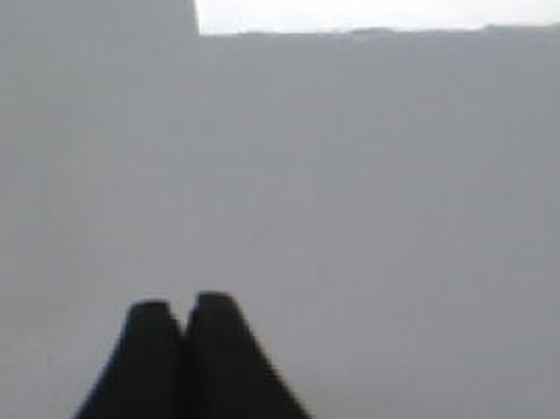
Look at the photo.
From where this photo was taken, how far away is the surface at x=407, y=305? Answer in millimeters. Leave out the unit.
269
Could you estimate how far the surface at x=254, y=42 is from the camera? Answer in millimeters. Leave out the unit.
288
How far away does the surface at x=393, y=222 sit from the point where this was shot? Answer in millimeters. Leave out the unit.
274
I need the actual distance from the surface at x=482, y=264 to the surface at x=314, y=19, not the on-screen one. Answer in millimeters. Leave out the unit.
82
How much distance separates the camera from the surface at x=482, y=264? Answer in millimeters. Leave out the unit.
270
